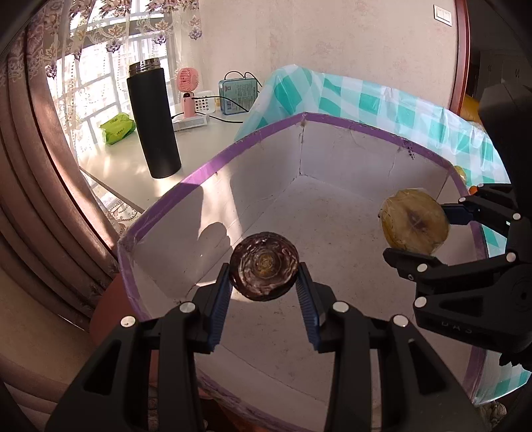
Roughly how far is the pink fan near (187, 78) from the black flask near (146, 84) in the actual scene? -> 373 millimeters.
Let me know the depth of the black flask. -> 227 millimeters.
Does the dark round fruit measure less than 20 millimeters from side to side? -> No.
Camera-to-pink fan range? -> 506 millimeters.
